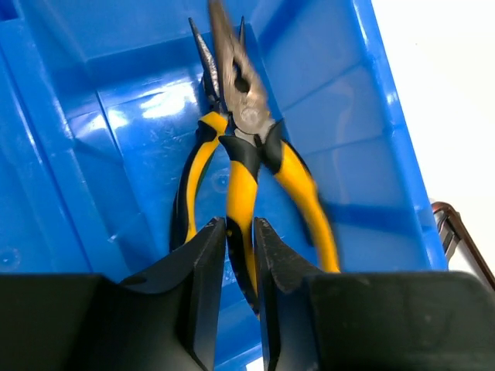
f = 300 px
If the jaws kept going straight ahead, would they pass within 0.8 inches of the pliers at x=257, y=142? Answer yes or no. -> No
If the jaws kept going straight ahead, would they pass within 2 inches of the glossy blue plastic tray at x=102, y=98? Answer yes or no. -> No
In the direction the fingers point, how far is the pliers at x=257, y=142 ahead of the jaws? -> 0.6 inches
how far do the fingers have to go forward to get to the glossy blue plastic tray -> 3.9 inches
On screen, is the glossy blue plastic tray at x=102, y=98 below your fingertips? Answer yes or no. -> No
